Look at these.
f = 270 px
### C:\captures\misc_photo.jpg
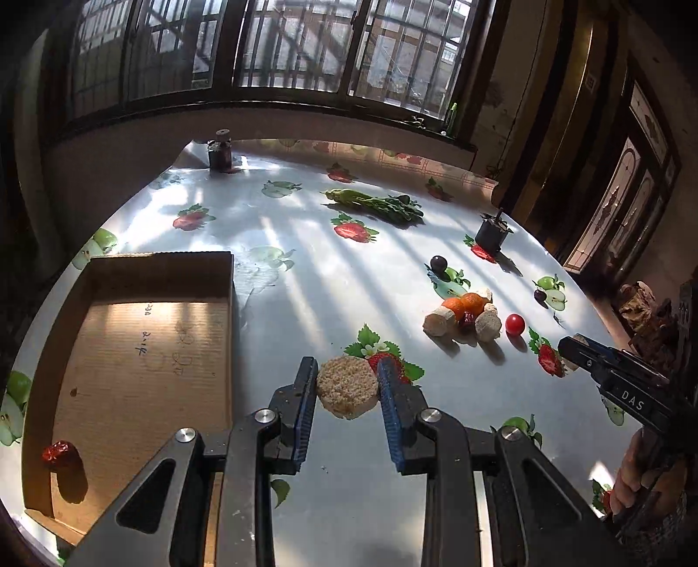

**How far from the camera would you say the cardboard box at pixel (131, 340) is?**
19.5 cm

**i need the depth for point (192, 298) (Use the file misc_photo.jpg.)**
25.2 cm

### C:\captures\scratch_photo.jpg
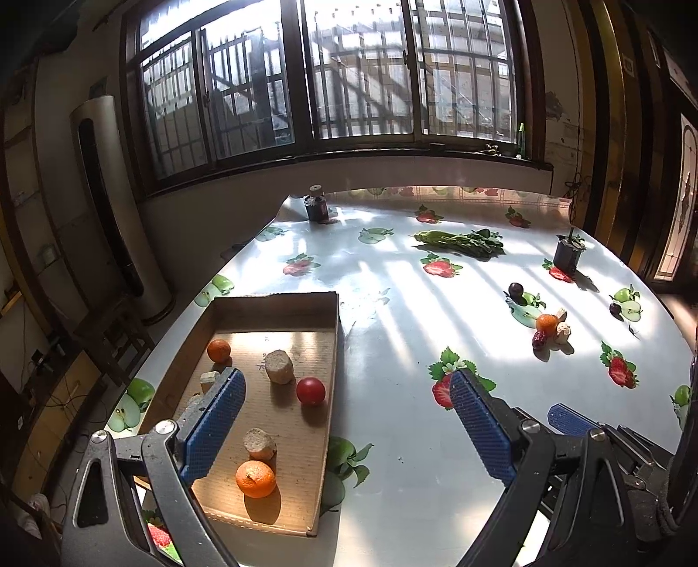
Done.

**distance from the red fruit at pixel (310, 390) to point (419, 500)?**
14.8 cm

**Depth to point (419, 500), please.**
17.0 cm

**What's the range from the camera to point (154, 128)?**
127.1 cm

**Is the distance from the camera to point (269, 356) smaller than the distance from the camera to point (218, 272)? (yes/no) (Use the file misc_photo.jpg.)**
yes

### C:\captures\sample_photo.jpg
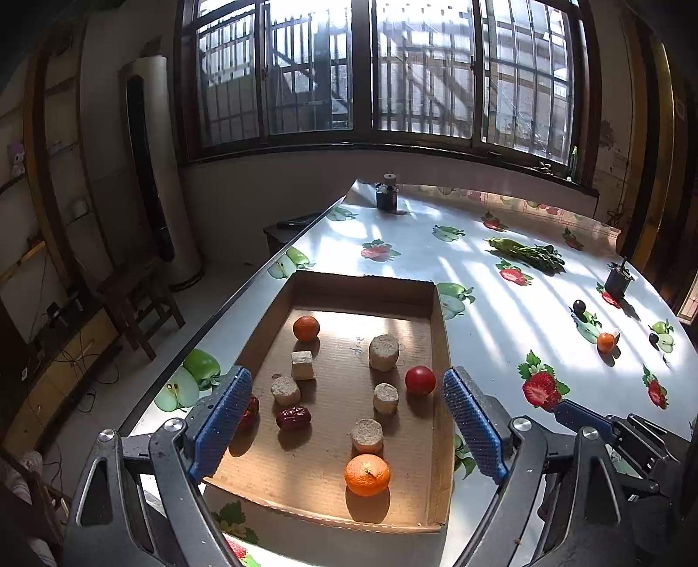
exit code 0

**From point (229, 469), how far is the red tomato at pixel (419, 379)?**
19.7 cm

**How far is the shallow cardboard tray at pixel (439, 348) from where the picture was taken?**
27.6 cm

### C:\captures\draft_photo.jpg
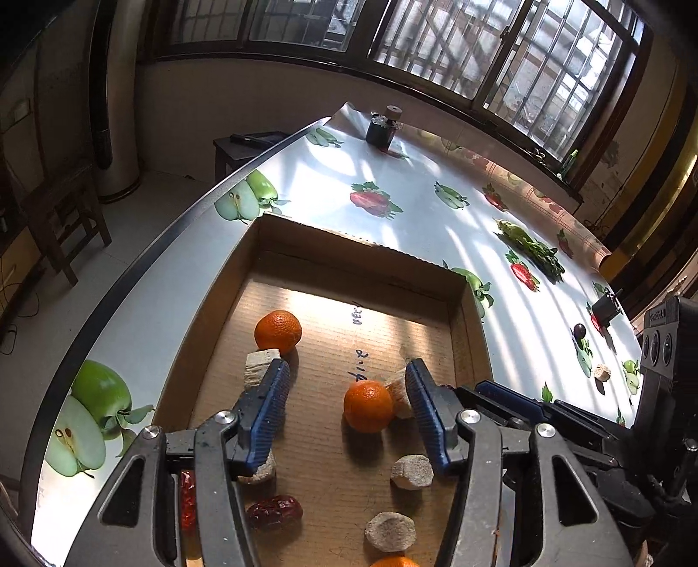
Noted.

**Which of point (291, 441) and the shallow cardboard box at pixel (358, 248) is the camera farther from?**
the shallow cardboard box at pixel (358, 248)

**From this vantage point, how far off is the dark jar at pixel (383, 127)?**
46.0 cm

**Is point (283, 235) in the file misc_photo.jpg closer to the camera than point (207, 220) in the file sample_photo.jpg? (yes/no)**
yes

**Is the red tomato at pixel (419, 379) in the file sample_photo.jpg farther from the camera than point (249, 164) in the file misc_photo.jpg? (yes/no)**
no

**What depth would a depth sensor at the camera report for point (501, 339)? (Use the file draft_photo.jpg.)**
25.4 cm

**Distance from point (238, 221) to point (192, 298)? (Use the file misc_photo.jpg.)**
17.1 cm

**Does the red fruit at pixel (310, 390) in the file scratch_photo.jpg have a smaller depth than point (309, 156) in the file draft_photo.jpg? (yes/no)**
yes

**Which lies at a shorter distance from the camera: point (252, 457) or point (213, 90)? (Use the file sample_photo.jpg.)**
point (252, 457)

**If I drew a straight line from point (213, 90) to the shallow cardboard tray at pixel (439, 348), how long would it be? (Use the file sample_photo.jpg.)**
206.6 cm

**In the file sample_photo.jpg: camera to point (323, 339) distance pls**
31.5 cm

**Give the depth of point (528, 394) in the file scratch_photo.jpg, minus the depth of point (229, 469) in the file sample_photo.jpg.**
5.0 cm

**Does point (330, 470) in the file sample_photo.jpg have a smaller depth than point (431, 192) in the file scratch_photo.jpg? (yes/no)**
yes

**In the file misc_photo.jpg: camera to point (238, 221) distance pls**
37.7 cm

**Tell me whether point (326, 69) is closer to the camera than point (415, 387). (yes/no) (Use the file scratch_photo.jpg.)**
no

